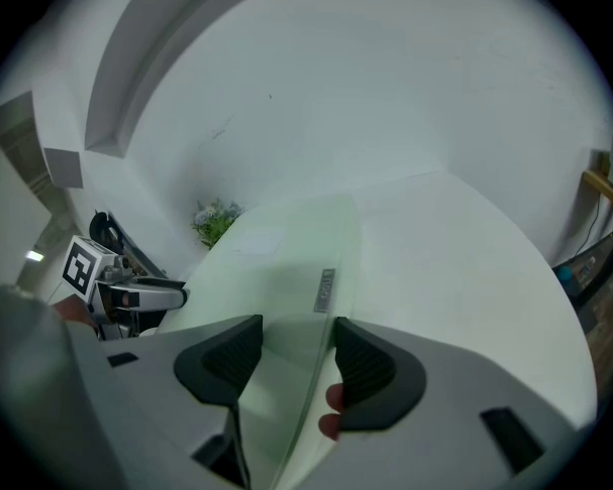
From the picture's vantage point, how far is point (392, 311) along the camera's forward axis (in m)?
0.148

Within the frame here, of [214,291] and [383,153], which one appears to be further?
[383,153]

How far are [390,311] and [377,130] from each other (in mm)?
352

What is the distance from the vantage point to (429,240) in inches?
7.15

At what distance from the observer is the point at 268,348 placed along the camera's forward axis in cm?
9.3

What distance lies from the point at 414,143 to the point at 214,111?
0.500 meters

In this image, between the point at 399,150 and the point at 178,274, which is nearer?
the point at 399,150

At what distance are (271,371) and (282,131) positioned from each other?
0.419 metres

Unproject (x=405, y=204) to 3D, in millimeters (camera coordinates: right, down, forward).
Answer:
(188, -77, 256)

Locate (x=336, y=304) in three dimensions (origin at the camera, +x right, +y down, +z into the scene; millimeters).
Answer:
(21, 42, 102)

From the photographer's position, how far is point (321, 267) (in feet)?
0.382

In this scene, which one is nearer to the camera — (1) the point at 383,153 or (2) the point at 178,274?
(1) the point at 383,153

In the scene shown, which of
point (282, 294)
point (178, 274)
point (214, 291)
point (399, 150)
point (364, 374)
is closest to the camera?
point (364, 374)

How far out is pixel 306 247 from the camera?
0.431 feet

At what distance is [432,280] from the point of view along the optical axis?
145mm

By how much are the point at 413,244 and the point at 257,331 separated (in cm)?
21.7

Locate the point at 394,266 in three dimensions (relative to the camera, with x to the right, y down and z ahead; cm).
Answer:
(11.4, 2.8, 18.1)

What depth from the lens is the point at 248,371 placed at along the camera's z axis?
2.88 inches

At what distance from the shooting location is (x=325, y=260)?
0.390 ft

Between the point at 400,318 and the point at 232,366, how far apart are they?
159 millimetres

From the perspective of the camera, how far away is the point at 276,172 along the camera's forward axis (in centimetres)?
37.9

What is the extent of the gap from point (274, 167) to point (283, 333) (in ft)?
1.275

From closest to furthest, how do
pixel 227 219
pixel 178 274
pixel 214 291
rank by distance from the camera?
pixel 214 291 < pixel 227 219 < pixel 178 274
